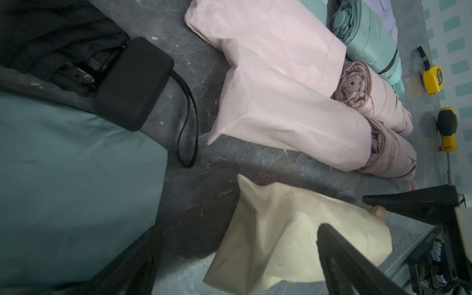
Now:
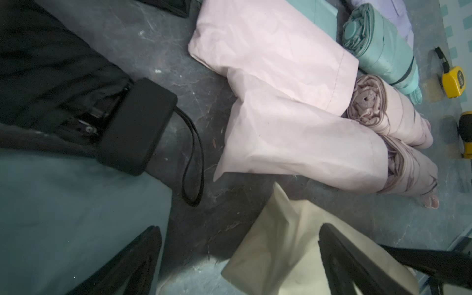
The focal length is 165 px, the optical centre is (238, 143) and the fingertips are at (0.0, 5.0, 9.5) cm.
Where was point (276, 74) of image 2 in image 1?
[269, 51]
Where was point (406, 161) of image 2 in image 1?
[387, 140]
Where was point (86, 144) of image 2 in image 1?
[83, 95]
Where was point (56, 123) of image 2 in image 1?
[54, 66]
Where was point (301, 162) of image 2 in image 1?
[291, 129]
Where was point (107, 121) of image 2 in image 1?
[105, 73]
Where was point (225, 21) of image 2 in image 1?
out of view
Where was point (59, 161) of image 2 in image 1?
[56, 109]
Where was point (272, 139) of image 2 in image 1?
[264, 104]
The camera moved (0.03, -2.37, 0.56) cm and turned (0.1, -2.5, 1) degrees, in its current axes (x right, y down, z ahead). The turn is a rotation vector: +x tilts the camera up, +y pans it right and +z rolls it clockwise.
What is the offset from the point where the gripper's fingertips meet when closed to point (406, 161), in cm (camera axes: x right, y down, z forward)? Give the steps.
Same point in image 1: (387, 140)
Lens distortion: small
Without the rotation = (387, 140) rotated by (-0.1, 2.5, -1) degrees = (401, 137)
Disparity in y = 137 - 161 = -24 px
Pixels from centre = 137 - 143 = -6 px
Depth = (focal length × move down - pixels from centre × move ahead) / disparity = (165 × (-2.37) - (-6) × 0.56) / (-24) = (-391.05 - (-3.36)) / (-24) = -387.69 / (-24) = 16.2 cm
Right of the camera = (x - centre x) × depth / focal length = (406 - 238) × 16.2 / 165 = 16.5 cm
Down from the camera = (y - centre y) × depth / focal length = (161 - 143) × 16.2 / 165 = 1.8 cm
From the fingertips = (right, down, depth) - fingertips = (16.5, 1.8, 16.2) - (0.0, 5.0, 9.5) = (16.5, -3.2, 6.7) cm
Between the fingers? no
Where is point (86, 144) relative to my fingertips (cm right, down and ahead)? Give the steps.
Same point in image 1: (83, 95)
Lens distortion: small
Without the rotation = (83, 95) rotated by (-0.1, 2.5, -1) degrees = (95, 100)
Disparity in y = 100 - 144 = -44 px
Pixels from centre = 100 - 143 = -43 px
Depth = (focal length × move down - pixels from centre × move ahead) / disparity = (165 × (-2.37) - (-43) × 0.56) / (-44) = (-391.05 - (-24.08)) / (-44) = -366.97 / (-44) = 8.3 cm
Right of the camera = (x - centre x) × depth / focal length = (86 - 238) × 8.3 / 165 = -7.6 cm
Down from the camera = (y - centre y) × depth / focal length = (144 - 143) × 8.3 / 165 = 0.1 cm
From the fingertips = (right, down, depth) - fingertips = (-7.6, 0.1, 8.3) - (0.0, 5.0, 9.5) = (-7.6, -4.9, -1.2) cm
Between the fingers? no
